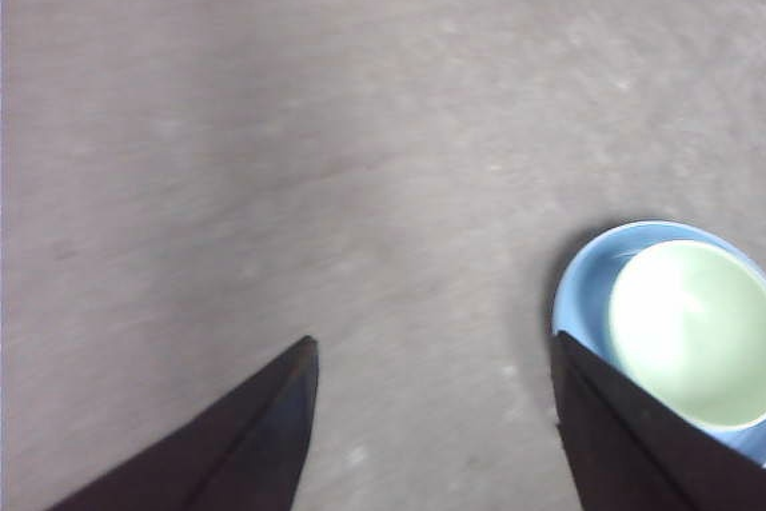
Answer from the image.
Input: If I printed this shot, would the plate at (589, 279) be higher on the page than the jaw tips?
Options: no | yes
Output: yes
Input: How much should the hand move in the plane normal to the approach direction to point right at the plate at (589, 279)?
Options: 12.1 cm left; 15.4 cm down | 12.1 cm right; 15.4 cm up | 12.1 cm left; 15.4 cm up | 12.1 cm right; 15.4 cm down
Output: 12.1 cm right; 15.4 cm down
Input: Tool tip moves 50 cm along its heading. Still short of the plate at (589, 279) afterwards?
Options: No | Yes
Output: No
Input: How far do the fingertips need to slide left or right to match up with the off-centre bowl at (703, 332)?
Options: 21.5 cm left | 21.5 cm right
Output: 21.5 cm right
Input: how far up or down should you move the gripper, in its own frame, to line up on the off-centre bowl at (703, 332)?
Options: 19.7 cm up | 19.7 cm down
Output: 19.7 cm down
